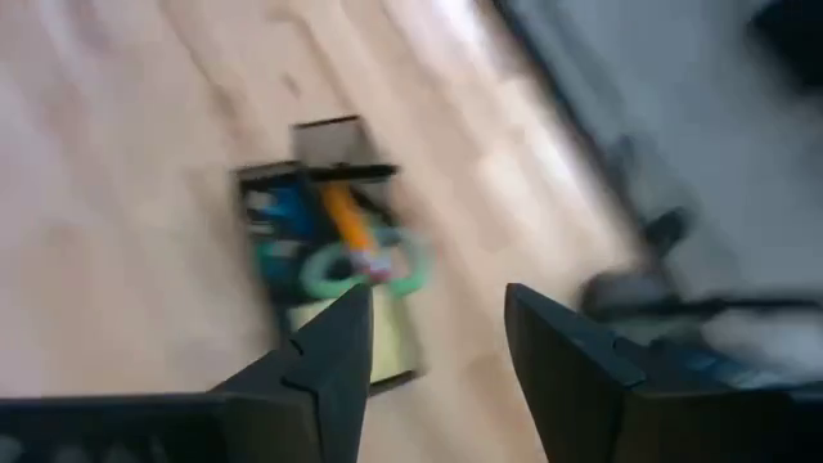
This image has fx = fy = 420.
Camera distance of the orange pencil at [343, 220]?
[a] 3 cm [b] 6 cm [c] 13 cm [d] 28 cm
[d]
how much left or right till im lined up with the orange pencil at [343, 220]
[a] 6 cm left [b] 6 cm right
[a]
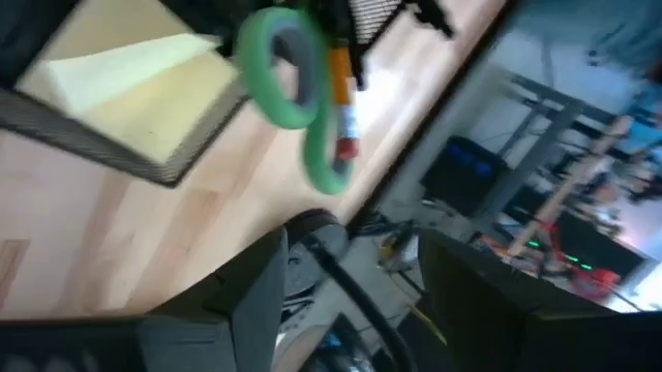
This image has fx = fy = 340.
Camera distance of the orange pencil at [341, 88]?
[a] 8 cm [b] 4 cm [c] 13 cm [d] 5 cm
[c]
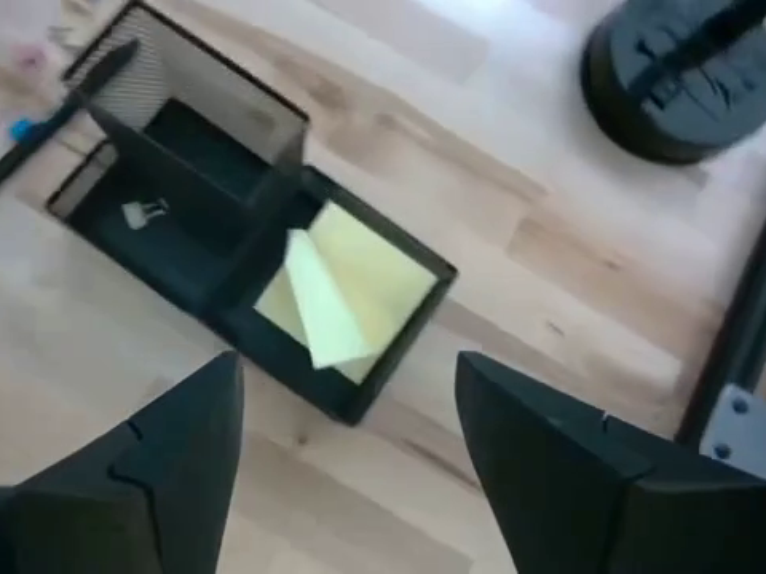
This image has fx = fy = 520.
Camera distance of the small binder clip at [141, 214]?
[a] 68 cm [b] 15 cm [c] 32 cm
[c]
